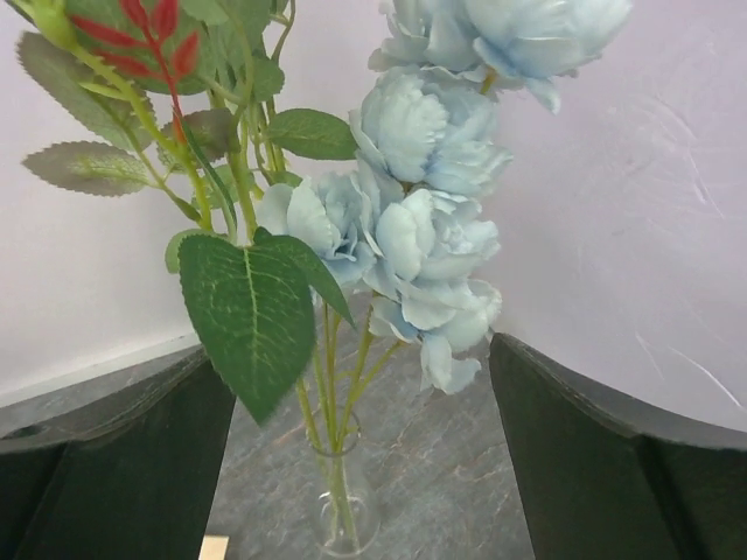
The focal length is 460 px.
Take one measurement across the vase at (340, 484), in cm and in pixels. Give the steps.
Actual span ≈ 6.1 cm
Endpoints: (310, 485), (368, 484)
Span in the image = sqrt((368 - 310)^2 + (485 - 484)^2) = 58 px
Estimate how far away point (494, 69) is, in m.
0.161
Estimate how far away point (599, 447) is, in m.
0.079
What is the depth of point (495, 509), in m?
0.458
